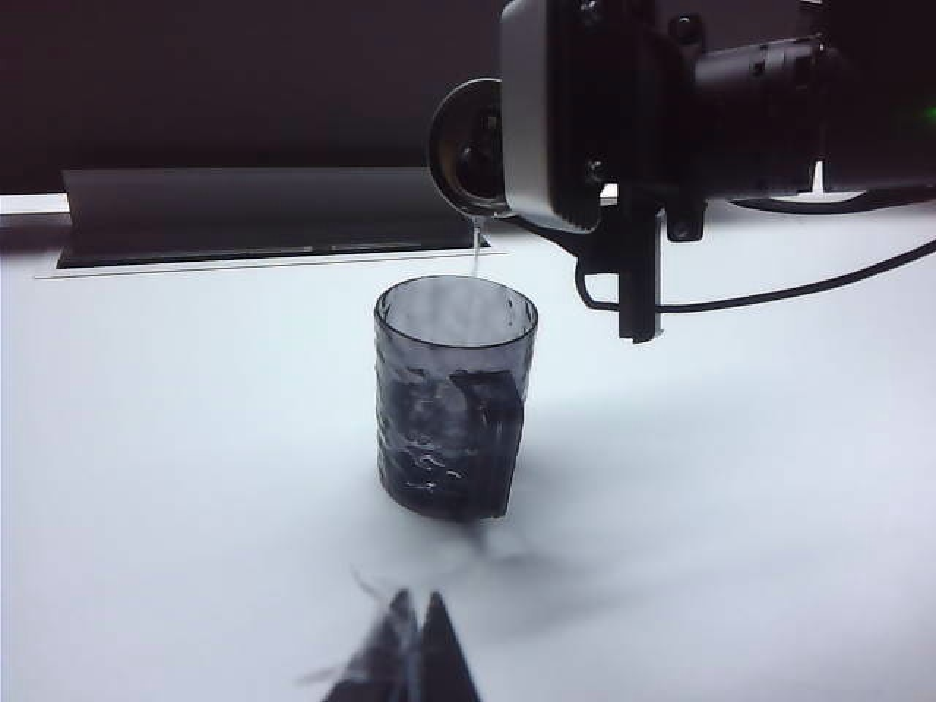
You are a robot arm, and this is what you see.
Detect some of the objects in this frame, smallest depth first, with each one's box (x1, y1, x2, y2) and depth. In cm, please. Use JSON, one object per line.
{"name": "black flat panel", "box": [0, 0, 503, 193], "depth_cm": 55.9}
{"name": "black flat panel", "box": [60, 167, 472, 268], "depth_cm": 59.6}

